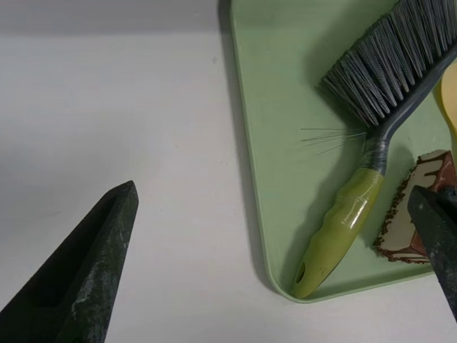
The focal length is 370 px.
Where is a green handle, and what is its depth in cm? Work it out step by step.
Location: (330, 242)
Endpoints: (299, 298), (372, 170)
Size in the image = √((372 - 299)² + (298 - 170)²) = 147 px
Real size ≈ 11.5 cm
Depth = focal length · real size / size in the image = 370 · 11.5 / 147 = 28.9 cm
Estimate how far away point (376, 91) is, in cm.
28.9
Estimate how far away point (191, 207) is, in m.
0.280
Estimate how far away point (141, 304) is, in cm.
26.6
